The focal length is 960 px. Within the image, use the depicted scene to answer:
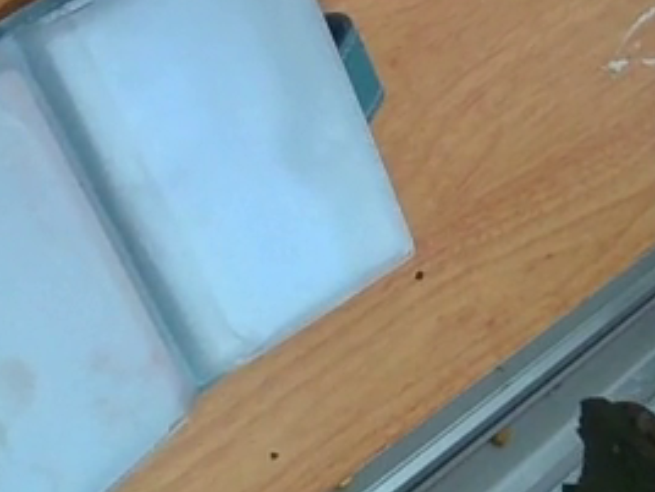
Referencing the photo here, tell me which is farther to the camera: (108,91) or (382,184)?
(382,184)

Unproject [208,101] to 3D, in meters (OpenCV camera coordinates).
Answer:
(-0.026, -0.032, 0.210)

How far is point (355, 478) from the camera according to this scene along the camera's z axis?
0.294 meters

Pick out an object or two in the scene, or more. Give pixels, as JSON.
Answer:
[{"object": "clear sleeves", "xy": [130, 243]}]

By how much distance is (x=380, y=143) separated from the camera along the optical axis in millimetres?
275

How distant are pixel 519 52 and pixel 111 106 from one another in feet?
0.521

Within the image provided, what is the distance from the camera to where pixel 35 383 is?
0.196 meters

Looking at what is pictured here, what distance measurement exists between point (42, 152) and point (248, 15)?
2.18 inches

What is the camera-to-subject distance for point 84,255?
19.9cm

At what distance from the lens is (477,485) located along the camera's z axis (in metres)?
0.333

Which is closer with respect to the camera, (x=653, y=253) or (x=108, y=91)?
(x=108, y=91)

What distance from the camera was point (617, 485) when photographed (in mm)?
99

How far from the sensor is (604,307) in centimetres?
37.4

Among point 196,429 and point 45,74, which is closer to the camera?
point 45,74

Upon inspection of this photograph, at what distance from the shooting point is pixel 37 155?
187mm

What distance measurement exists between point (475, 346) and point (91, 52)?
0.172m

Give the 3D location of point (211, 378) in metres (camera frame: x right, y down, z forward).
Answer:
(-0.028, 0.031, 0.235)
